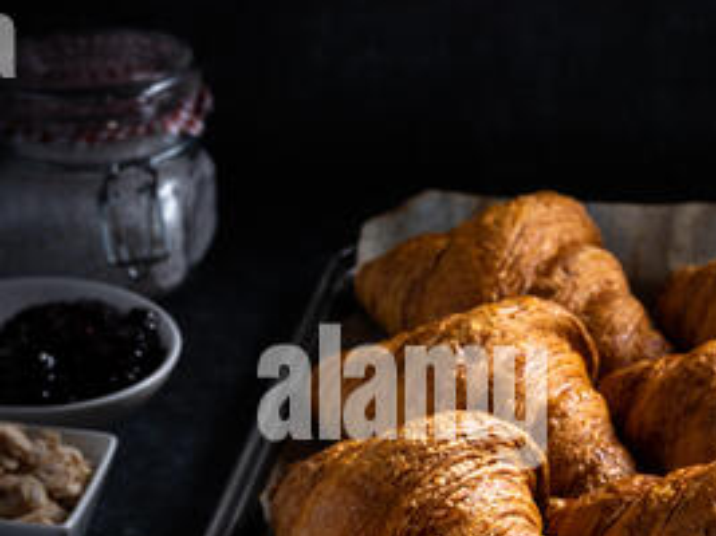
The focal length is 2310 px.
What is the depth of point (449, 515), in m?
0.86
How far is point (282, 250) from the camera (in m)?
1.22
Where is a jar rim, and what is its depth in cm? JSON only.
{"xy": [103, 62], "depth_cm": 115.1}
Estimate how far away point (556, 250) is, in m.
1.06
